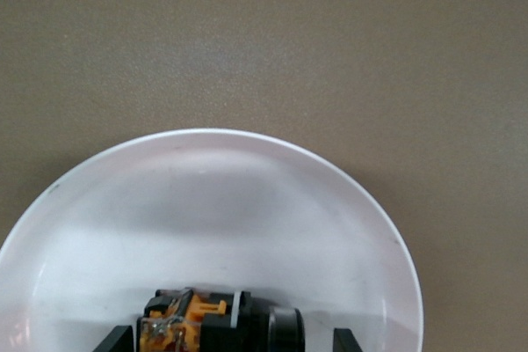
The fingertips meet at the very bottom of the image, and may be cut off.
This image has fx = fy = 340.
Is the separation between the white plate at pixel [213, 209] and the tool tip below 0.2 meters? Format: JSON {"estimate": true}
